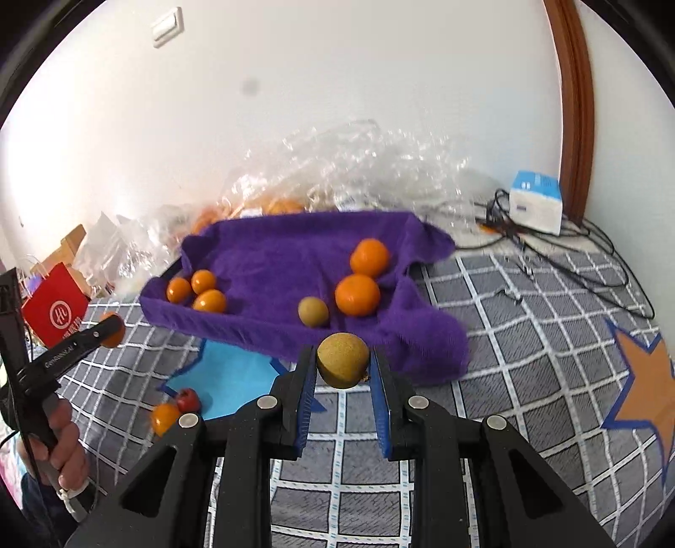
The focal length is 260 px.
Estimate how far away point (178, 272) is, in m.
0.33
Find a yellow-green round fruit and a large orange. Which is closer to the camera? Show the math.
Yellow-green round fruit: at (343, 356), depth ≈ 11.0 cm
Large orange: at (357, 294), depth ≈ 22.5 cm
Depths: 11.0 < 22.5
Closer to the camera: yellow-green round fruit
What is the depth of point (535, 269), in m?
0.25
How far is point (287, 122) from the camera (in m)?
0.41
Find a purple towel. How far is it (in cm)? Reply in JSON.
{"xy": [265, 263], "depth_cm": 33.5}
